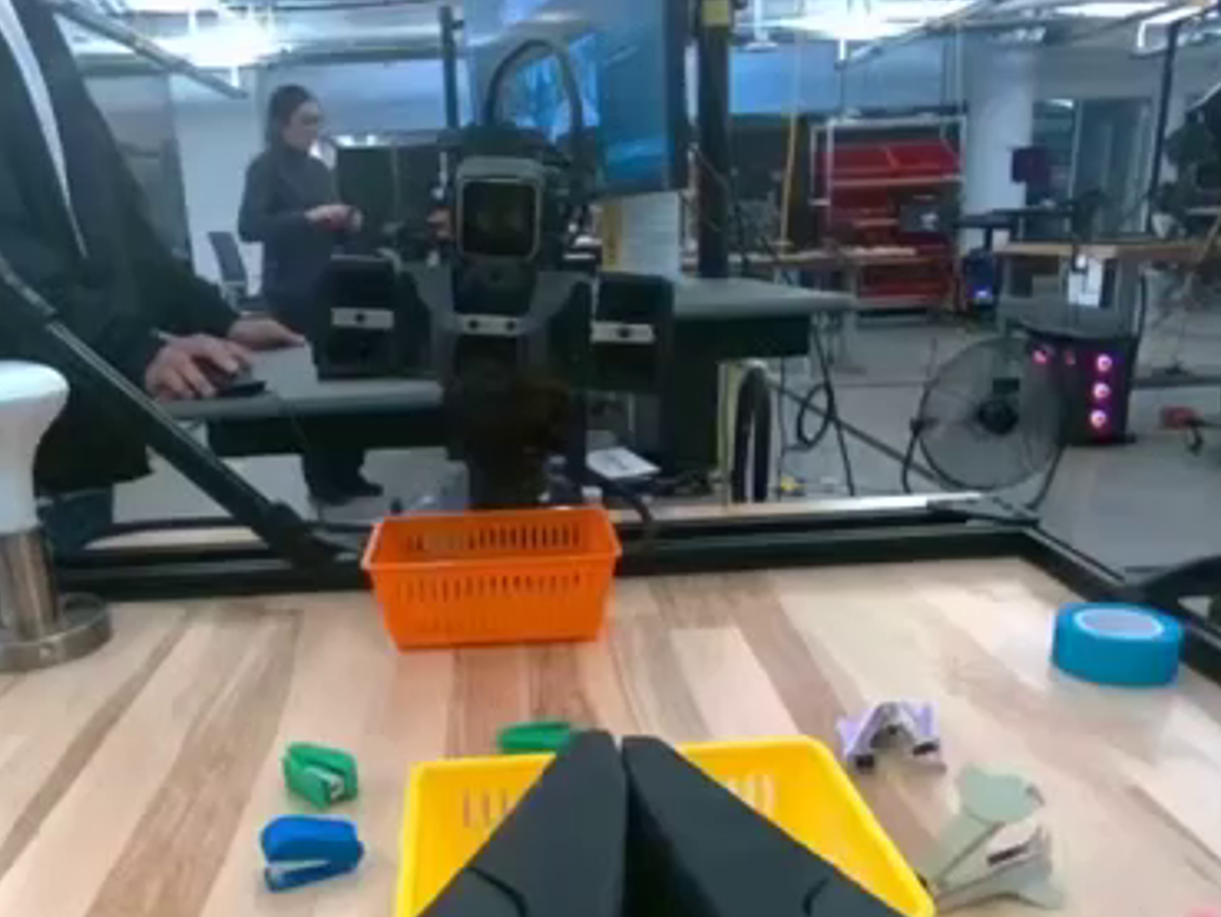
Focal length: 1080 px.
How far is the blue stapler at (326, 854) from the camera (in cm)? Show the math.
Physical size ~ 3.7 cm
Edge pixels: (266, 854), (362, 854)
Size in the image = 362 - 266 = 96 px
Depth = focal length * physical size / size in the image = 1080 * 3.7 / 96 = 41.6 cm
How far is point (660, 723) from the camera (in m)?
0.544
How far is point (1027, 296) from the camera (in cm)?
476.9
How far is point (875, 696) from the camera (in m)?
0.561
